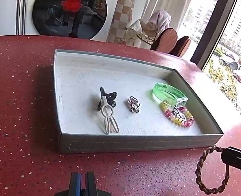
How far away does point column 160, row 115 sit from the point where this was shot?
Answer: 31.1 cm.
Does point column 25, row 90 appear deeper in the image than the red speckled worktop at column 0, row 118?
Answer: Yes.
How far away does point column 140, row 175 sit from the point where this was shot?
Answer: 20.6 cm.
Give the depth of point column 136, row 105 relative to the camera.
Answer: 29.2 cm.
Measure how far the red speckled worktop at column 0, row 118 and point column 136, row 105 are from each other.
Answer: 20.7 cm.
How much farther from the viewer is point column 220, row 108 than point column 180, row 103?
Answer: 13.0 cm.
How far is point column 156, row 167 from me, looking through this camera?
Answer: 22.5 cm.
